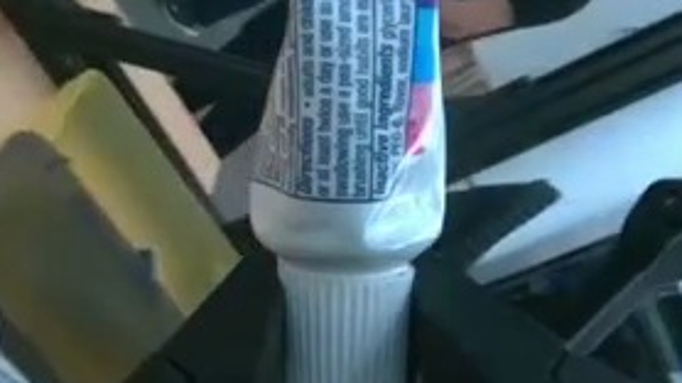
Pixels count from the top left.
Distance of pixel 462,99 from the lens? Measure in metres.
I'd say 0.571 m.
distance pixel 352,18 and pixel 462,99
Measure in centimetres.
Approximately 49.5 cm.
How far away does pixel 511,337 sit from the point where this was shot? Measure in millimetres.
Pixel 511,337 sits about 81 mm away.
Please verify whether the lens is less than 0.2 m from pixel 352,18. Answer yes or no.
Yes
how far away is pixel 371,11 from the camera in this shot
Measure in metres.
Pixel 371,11 sits about 0.086 m away.
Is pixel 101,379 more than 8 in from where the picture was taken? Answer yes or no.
Yes
